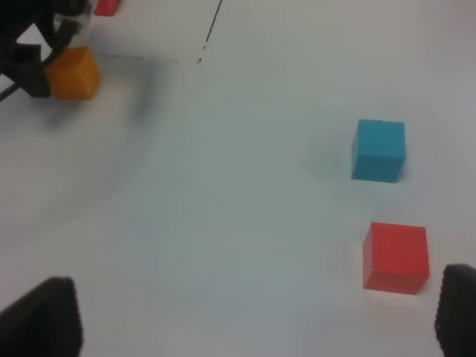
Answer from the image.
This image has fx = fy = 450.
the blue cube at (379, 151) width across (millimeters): 44
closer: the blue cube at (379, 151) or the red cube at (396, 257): red cube
